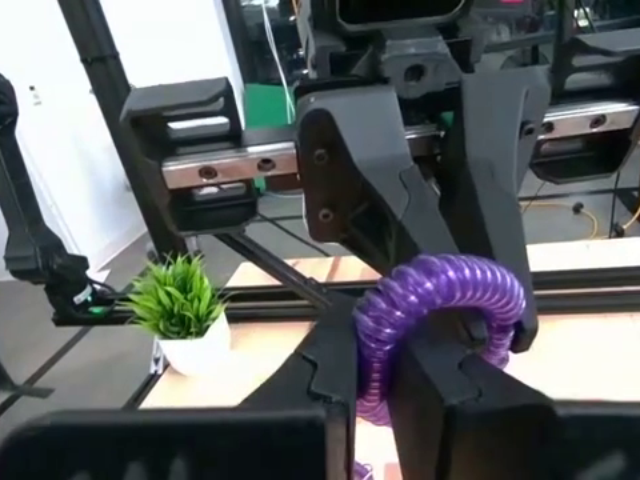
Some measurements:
Out of point column 418, row 358 and point column 383, row 190, which one is the farther away?
Answer:
Point column 383, row 190
What's the depth to point column 6, row 20 in centimetres?
Answer:
About 262.1 centimetres
Would you say point column 136, row 295 lies more than 23 centimetres from where the camera is?
Answer:
Yes
Using depth, how far is point column 191, row 308 from point column 211, row 40 in centimetres?
Answer:
About 377.7 centimetres
which is deeper point column 191, row 308 or point column 168, row 75
Answer:
Point column 168, row 75
Point column 211, row 40 — depth in centimetres?
Answer:
About 375.6 centimetres
Determine the distance from point column 6, row 20 to point column 168, row 75. (Unit: centimetres)
Answer:
About 105.5 centimetres
